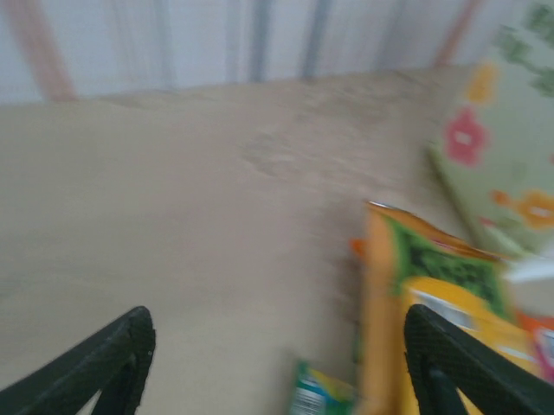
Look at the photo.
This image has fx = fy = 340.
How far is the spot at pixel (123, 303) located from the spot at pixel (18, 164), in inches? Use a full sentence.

The distance separating the spot at pixel (123, 303) and the spot at pixel (18, 164) is roughly 8.3 in.

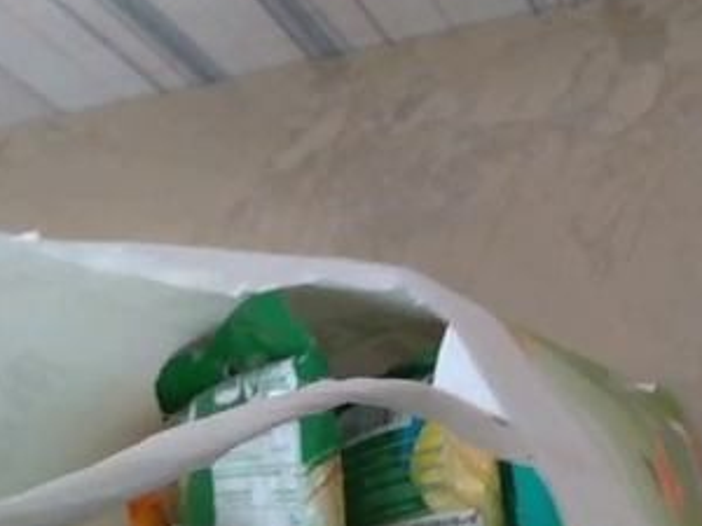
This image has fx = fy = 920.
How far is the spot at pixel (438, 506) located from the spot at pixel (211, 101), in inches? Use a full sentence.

The distance separating the spot at pixel (438, 506) and the spot at pixel (211, 101) is roughly 15.4 in.

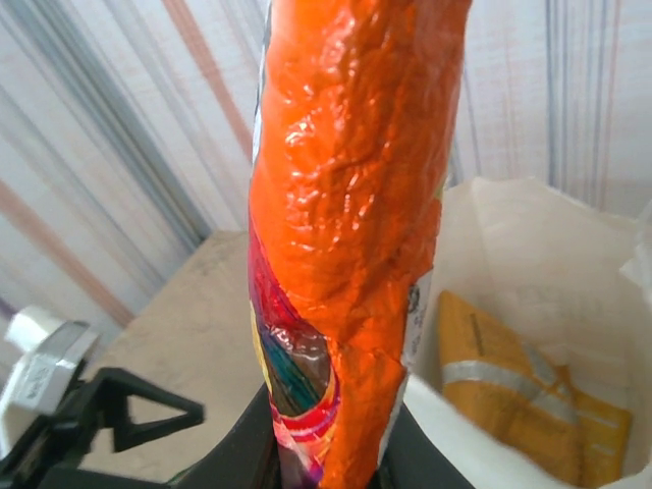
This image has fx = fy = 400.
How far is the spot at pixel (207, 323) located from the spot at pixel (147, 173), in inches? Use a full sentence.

The distance separating the spot at pixel (207, 323) and the spot at pixel (147, 173) is roughly 15.1 in.

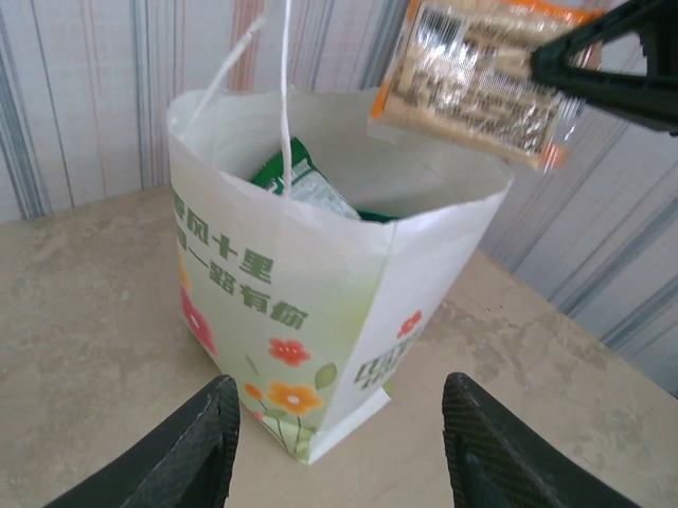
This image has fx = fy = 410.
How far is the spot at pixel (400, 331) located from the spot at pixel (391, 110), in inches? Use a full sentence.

The distance separating the spot at pixel (400, 331) and the spot at pixel (391, 110) is roughly 6.2 in.

